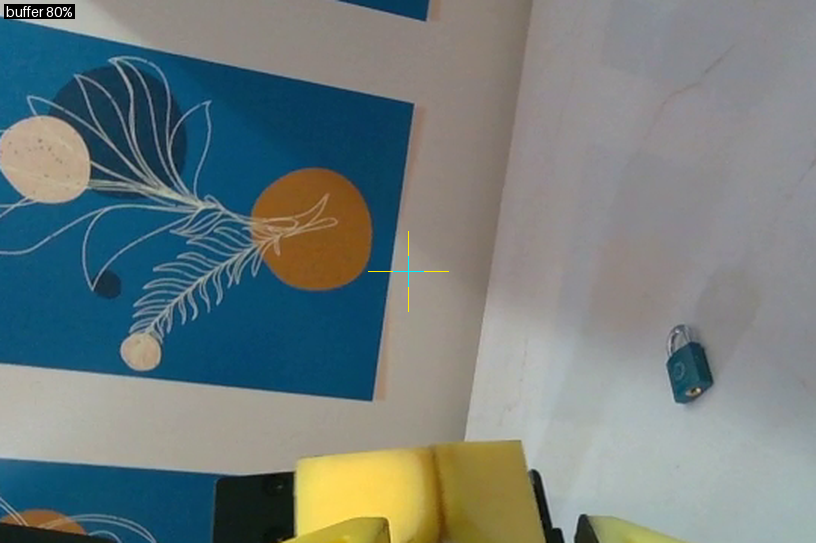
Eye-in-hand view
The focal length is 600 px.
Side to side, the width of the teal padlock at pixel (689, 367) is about 0.024 m.
